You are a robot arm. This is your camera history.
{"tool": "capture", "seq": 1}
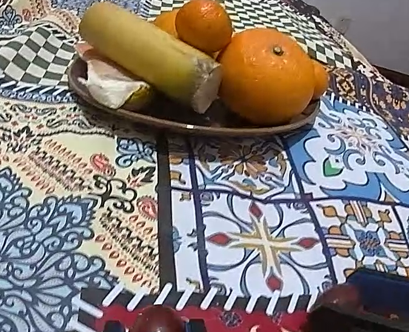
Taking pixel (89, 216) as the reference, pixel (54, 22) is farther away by 16.3 cm.
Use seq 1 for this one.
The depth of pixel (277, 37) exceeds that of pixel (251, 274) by 6.2 cm.
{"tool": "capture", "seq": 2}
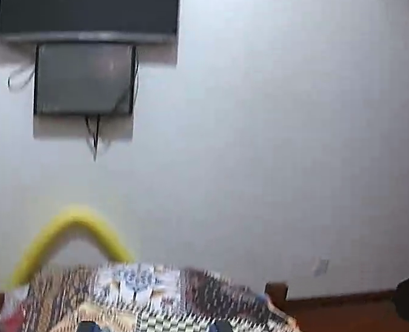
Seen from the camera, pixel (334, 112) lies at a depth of 177.5 cm.
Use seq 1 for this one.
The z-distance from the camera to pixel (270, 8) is 53.1 cm.
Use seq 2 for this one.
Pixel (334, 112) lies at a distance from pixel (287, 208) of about 53.3 cm.
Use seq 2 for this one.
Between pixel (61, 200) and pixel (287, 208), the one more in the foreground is pixel (61, 200).
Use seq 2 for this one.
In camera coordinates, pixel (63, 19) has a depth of 132.9 cm.
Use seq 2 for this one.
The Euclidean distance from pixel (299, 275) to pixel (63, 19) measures 166.0 cm.
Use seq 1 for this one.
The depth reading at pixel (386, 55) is 189.8 cm.
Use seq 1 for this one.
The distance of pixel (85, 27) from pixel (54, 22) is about 12.8 cm.
